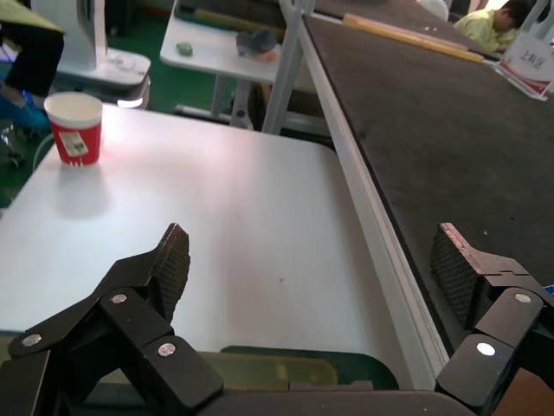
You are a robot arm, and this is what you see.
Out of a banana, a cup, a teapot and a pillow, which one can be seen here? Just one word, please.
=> Cup
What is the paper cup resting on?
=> The paper cup is on the white table.
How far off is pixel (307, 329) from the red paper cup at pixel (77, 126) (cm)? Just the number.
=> 47.3
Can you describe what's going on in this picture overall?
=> A black two-jawed gripper is held open over a mostly empty white tabletop, with a paper cup near the far left edge. A dark surface with a pale edge runs along the right side. Behind them are a green floor, more tables and parts of a couple of people.
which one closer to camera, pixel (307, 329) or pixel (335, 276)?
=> pixel (307, 329)
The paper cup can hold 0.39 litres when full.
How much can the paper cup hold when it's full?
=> 0.39 litres
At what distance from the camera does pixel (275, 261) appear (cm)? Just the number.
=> 60.9
